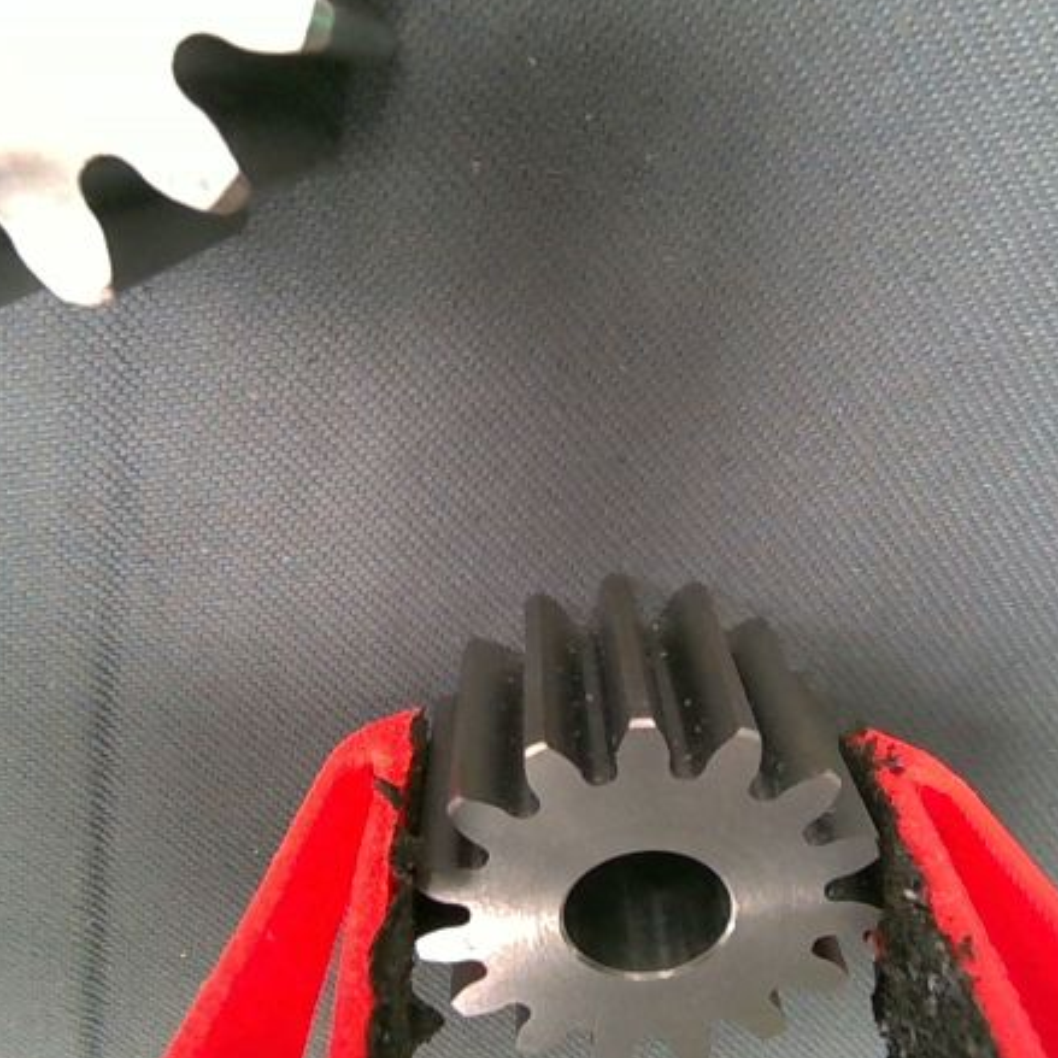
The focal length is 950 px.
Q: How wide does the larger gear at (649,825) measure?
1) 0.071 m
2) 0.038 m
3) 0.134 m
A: 2
